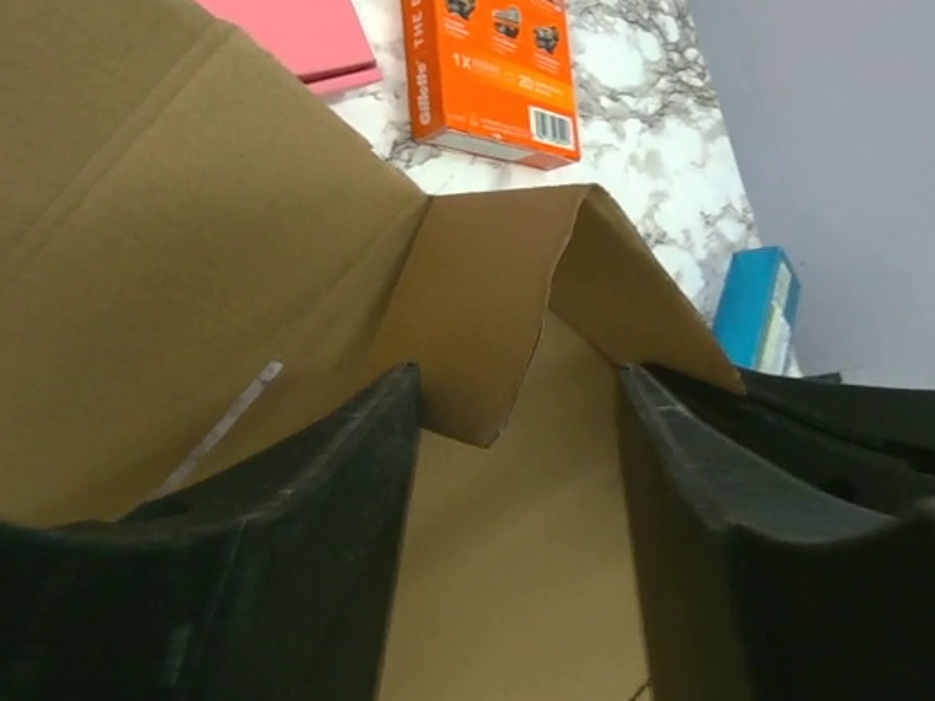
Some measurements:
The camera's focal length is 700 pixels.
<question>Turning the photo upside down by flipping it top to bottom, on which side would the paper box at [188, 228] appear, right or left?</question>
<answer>Left</answer>
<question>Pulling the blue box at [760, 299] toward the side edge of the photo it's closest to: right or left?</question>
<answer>Right</answer>
